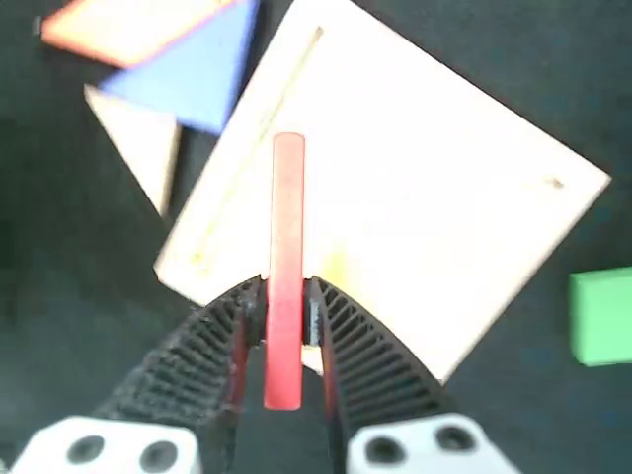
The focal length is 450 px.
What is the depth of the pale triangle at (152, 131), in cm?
17.6
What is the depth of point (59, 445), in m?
0.07
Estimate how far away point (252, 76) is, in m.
0.16
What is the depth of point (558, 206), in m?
0.16
